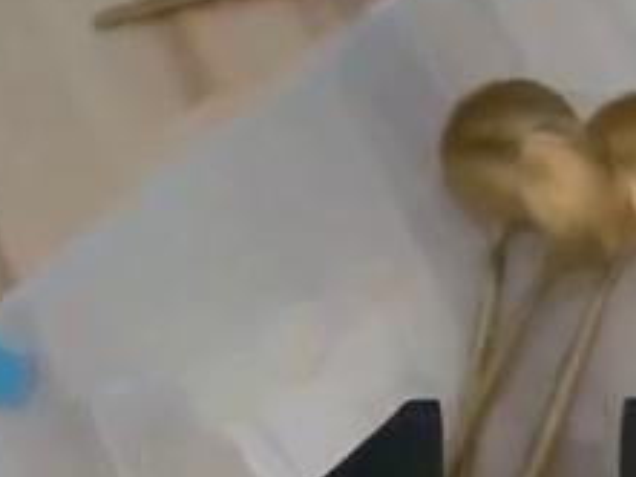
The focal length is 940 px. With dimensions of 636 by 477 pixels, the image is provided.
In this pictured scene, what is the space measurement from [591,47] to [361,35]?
0.07m

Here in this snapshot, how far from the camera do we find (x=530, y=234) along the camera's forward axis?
0.26 metres

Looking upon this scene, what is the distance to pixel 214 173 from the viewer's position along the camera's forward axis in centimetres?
29.2

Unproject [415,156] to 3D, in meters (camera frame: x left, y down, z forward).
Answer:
(-0.030, -0.024, 0.277)

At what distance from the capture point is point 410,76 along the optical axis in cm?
28.5

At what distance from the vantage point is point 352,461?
0.283ft

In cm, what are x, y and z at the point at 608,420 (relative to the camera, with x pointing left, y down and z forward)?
(-7.8, 4.9, 24.2)

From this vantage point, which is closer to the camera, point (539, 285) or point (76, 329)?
point (539, 285)

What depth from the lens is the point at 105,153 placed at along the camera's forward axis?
0.30 m

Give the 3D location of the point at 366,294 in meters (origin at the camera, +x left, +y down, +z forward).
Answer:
(-0.015, 0.016, 0.269)

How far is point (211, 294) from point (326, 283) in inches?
1.35

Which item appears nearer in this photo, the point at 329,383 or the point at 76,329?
the point at 329,383

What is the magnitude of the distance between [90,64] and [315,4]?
74 millimetres

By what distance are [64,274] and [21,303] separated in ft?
0.05

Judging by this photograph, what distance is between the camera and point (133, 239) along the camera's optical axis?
0.29m

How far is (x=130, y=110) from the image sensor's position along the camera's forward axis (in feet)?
1.00

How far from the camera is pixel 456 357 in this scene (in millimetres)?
258

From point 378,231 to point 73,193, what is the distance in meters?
0.10

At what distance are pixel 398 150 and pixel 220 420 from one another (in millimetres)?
94

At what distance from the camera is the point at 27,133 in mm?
311
